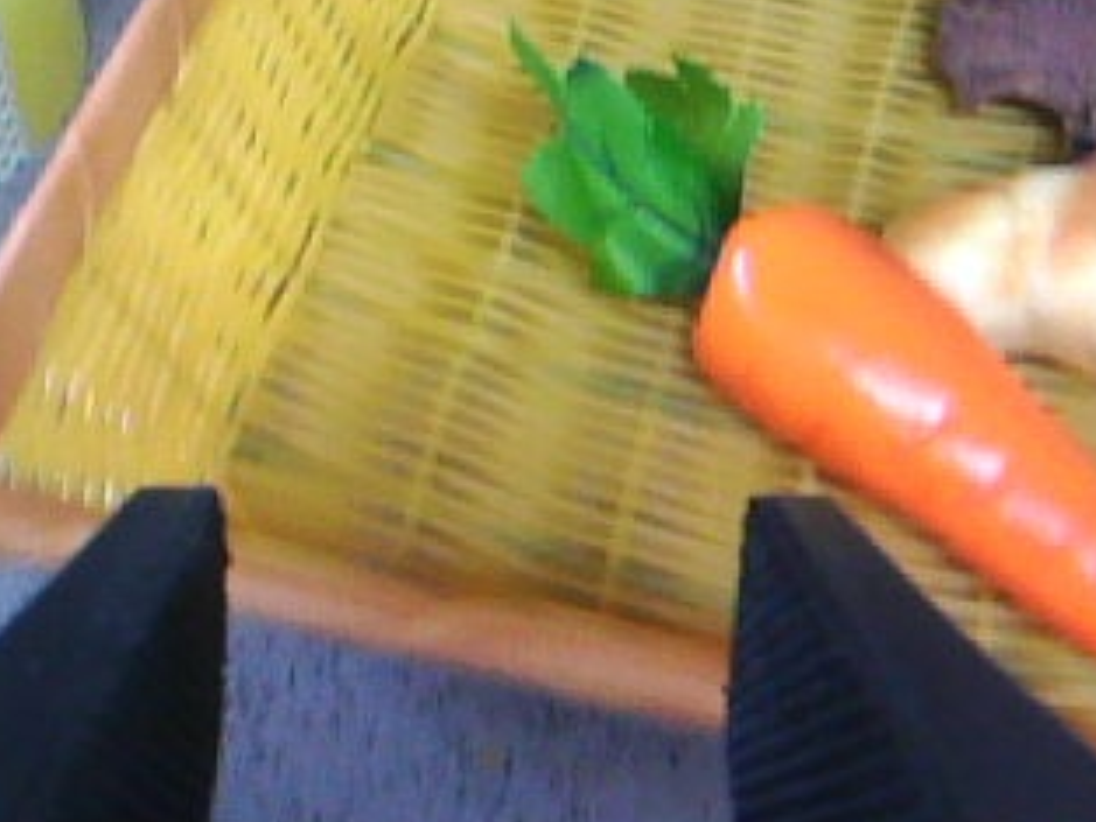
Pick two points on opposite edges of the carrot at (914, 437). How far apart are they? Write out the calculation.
Real size ≈ 3.5 cm
Edges: (862, 491), (996, 353)
Size in pixels = sqrt((996 - 862)^2 + (491 - 353)^2) = 192 px
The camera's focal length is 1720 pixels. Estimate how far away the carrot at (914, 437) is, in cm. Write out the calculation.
Distance from the camera = focal length * real size / size in pixels = 1720 * 3.5 / 192 = 31.4 cm
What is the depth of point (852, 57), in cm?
40.2
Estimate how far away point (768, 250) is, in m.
0.32
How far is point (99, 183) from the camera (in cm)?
28.4
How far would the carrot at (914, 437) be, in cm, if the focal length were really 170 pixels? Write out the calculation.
Distance from the camera = focal length * real size / size in pixels = 170 * 3.5 / 192 = 3.1 cm
